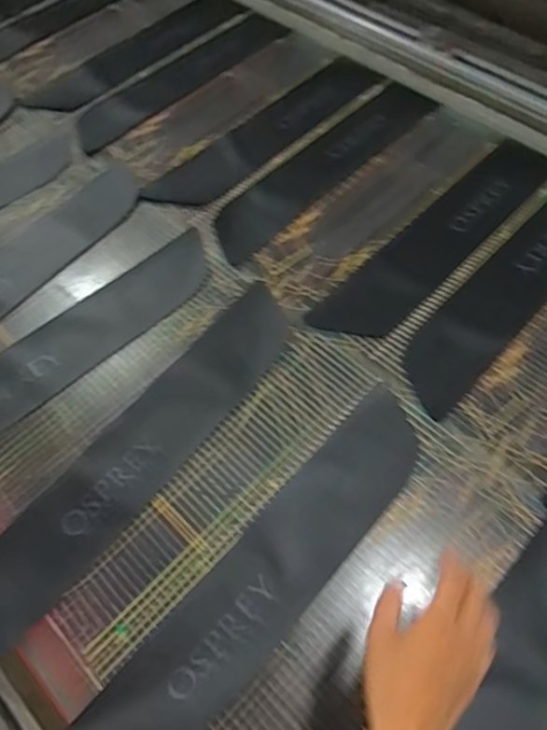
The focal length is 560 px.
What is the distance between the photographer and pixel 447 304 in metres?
0.82

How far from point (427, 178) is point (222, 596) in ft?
2.45

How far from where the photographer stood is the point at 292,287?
859 mm

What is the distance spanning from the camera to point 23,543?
2.145 feet

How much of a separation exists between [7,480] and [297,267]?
1.668 feet

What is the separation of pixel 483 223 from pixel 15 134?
0.86 metres

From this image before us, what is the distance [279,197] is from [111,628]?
2.313 feet

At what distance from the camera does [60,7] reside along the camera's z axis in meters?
1.29

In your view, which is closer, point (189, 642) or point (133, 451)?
point (189, 642)

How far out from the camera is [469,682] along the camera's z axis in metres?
0.42

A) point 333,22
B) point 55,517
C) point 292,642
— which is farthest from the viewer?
point 333,22

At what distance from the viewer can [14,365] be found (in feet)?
2.58

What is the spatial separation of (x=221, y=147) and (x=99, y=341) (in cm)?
45.4

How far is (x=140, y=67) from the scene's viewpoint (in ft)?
3.75

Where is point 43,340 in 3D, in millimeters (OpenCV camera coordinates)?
(-333, -36, 812)

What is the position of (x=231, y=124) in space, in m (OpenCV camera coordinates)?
(-0.079, -0.456, 1.065)

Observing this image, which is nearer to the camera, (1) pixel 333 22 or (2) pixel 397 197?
(2) pixel 397 197

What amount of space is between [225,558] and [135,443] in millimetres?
187

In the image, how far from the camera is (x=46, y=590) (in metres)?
0.64

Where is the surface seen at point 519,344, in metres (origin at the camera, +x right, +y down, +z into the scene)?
(0.348, -0.028, 0.793)

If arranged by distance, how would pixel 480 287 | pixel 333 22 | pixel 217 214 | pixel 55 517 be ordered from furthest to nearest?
pixel 333 22
pixel 217 214
pixel 480 287
pixel 55 517

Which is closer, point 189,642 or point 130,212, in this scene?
point 189,642

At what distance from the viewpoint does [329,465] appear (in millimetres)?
691
